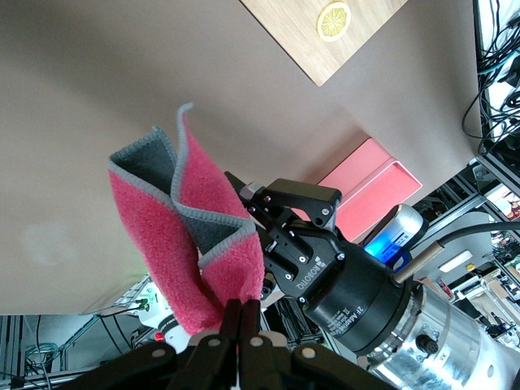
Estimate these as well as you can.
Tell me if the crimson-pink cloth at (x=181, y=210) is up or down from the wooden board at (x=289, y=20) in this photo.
down
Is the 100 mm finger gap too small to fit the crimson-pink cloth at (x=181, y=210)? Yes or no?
no
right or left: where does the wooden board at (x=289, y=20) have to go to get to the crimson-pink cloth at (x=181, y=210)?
left
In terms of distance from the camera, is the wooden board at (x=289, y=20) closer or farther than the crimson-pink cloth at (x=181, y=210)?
farther
